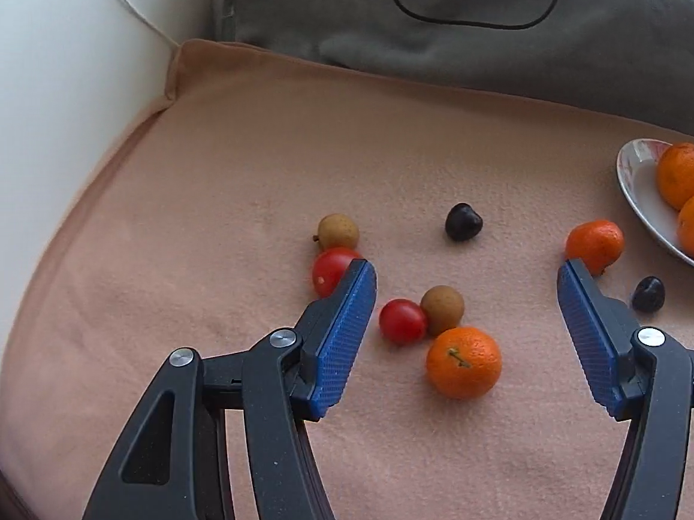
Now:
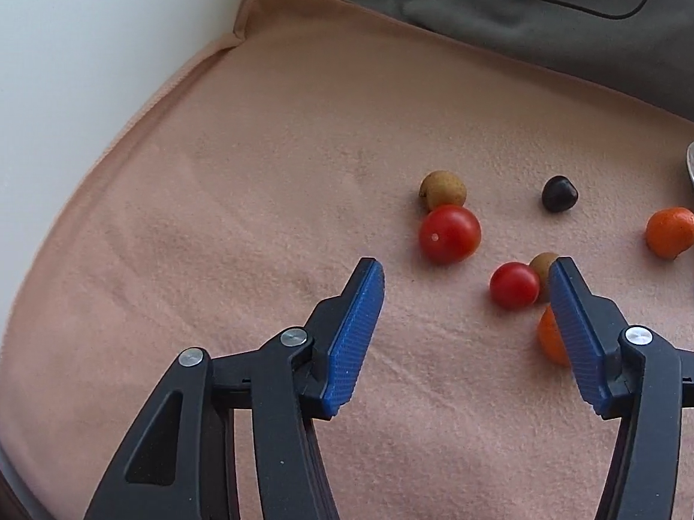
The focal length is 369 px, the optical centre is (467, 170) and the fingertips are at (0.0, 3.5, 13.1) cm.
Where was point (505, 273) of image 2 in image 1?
[390, 310]
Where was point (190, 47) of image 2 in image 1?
[124, 115]
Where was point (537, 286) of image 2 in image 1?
[422, 320]
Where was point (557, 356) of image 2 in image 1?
[444, 390]
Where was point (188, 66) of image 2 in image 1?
[125, 134]
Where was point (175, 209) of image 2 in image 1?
[116, 268]
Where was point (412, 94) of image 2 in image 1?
[321, 136]
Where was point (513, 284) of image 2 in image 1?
[398, 321]
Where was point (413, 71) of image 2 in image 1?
[326, 112]
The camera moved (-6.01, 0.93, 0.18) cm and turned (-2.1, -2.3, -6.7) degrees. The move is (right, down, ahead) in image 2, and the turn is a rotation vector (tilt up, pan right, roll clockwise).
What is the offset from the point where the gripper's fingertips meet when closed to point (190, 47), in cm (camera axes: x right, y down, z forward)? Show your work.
Match in image 1: (124, 115)
Lens distortion: too large to triangulate
Depth by eye ≈ 21.8 cm
Right of the camera ≈ -21.9 cm
Down from the camera ≈ -9.7 cm
Offset = (right, down, depth) − fingertips = (-21.9, -9.7, 21.8) − (0.0, 3.5, 13.1) = (-21.9, -13.2, 8.7) cm
Between the fingers? no
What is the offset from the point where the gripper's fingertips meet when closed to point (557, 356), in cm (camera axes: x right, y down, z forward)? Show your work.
Match in image 1: (444, 390)
Lens distortion: too large to triangulate
Depth by eye ≈ 15.8 cm
Right of the camera ≈ 4.3 cm
Down from the camera ≈ 9.0 cm
Offset = (right, down, depth) − fingertips = (4.3, 9.0, 15.8) − (0.0, 3.5, 13.1) = (4.3, 5.5, 2.7) cm
Between the fingers? no
